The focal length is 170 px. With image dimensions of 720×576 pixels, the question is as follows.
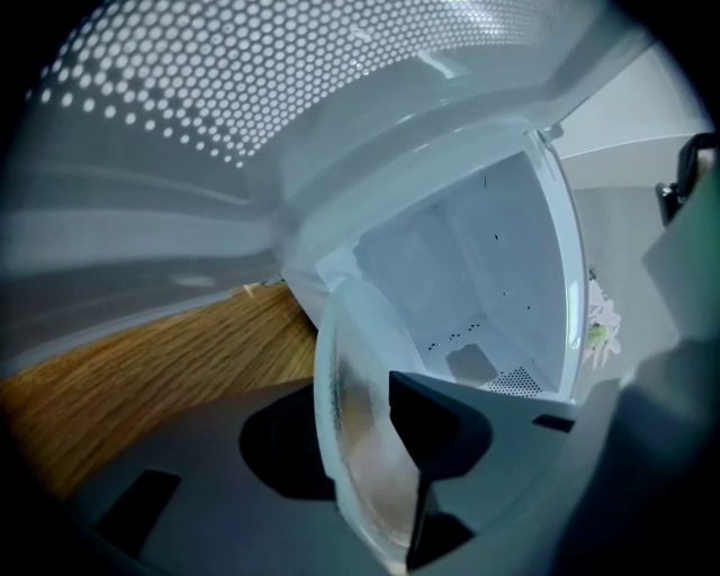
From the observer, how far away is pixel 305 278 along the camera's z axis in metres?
0.116

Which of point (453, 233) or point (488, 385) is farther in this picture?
point (453, 233)

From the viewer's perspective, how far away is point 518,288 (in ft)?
0.654

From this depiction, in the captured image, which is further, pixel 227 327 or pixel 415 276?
pixel 415 276

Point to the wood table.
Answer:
(145, 349)

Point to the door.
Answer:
[226, 101]

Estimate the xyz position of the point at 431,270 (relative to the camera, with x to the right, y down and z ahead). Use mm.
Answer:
(147, -37, 336)

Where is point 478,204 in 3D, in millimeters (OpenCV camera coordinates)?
(148, -106, 175)

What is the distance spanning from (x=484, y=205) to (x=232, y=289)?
0.257 meters

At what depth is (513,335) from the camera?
0.234 meters

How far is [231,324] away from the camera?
0.085 metres

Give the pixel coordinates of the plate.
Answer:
(354, 450)

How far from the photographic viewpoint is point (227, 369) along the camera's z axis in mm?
72

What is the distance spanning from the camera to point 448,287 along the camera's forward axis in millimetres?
340

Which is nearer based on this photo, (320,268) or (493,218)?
(320,268)

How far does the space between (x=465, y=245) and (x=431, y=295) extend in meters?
0.125

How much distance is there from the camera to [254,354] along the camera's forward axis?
0.091m

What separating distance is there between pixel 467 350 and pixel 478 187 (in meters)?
0.287

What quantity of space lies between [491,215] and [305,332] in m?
0.249

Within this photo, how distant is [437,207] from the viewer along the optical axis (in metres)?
0.285
